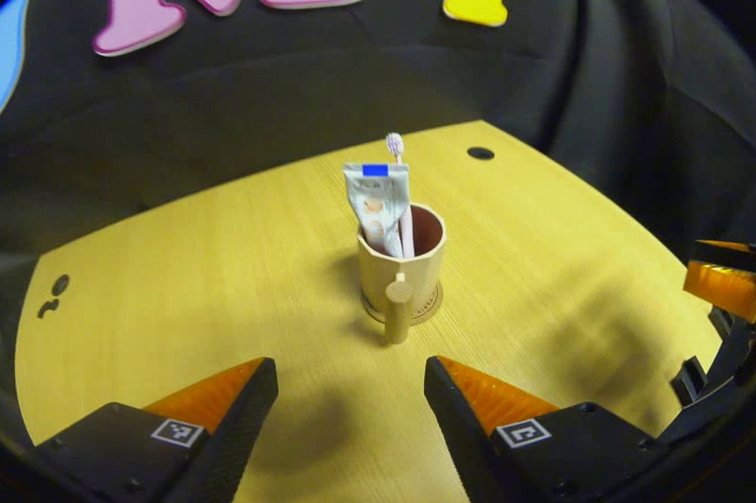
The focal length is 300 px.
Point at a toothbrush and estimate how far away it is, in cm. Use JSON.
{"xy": [405, 244], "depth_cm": 23.6}
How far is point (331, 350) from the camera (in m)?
0.287
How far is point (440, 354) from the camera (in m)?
0.274
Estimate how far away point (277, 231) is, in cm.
41.7
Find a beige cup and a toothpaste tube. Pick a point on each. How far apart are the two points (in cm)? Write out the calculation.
Beige cup: pixel (397, 298), depth ≈ 20.8 cm
Toothpaste tube: pixel (376, 181), depth ≈ 20.4 cm
Gap across the image ≈ 9.5 cm
Depth gap = 20.8 − 20.4 = 0.4 cm
Total distance = √(gap across the image² + depth gap²) = √(9.5² + 0.4²) = 9.5 cm
